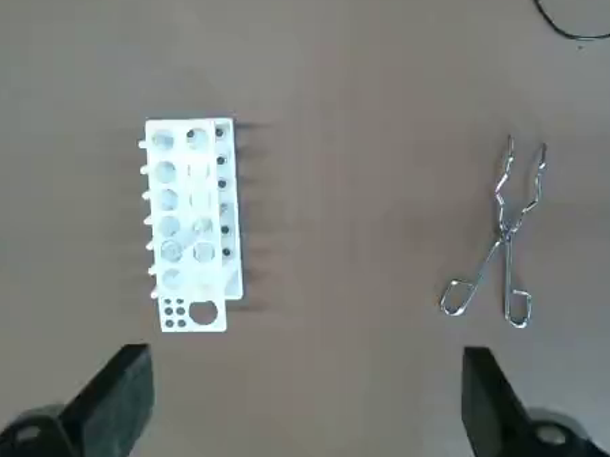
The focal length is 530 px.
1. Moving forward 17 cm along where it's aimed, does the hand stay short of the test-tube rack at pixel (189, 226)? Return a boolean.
True
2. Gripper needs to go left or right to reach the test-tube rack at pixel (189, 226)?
I'm going with left.
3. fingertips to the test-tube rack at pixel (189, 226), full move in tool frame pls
It's 15.1 cm to the left, 4.3 cm down and 38.3 cm forward in the gripper's frame.
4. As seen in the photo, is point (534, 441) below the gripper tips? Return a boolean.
True.
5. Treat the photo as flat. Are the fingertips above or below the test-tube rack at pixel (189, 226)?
The fingertips appear below the test-tube rack at pixel (189, 226) in the photo.
